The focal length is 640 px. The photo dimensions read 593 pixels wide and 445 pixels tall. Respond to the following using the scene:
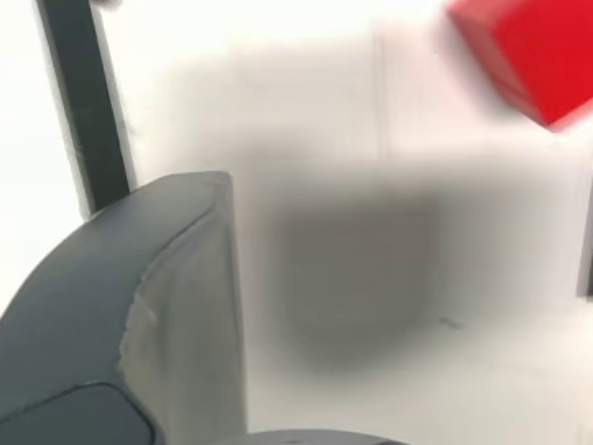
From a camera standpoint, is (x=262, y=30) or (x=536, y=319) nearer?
(x=262, y=30)

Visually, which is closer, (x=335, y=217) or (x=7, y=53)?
(x=7, y=53)

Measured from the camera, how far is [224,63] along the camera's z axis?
0.218m

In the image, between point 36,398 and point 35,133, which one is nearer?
point 36,398

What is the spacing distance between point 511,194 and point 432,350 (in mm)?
74

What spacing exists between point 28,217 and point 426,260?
6.08 inches

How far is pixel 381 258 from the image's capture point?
25.6cm

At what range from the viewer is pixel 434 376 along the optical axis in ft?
0.928

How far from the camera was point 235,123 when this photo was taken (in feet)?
0.744

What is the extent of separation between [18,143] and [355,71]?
122 millimetres

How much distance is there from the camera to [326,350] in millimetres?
272

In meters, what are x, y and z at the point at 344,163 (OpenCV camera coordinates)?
(0.017, -0.021, 0.237)

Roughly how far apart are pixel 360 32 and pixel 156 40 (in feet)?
0.223

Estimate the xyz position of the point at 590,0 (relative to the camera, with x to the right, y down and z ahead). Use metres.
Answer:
(0.078, -0.059, 0.181)

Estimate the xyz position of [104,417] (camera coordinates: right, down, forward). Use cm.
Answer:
(-2.1, 2.2, 6.9)

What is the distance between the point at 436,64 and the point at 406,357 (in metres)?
0.122

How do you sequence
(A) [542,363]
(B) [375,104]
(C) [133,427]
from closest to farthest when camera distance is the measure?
(C) [133,427], (B) [375,104], (A) [542,363]

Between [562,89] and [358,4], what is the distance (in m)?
0.068

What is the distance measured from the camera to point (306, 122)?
9.03 inches

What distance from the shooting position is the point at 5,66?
8.27 inches

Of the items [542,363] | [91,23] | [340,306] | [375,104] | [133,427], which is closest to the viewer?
[133,427]

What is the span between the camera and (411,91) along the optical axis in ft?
0.749

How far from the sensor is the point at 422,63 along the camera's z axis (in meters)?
0.224
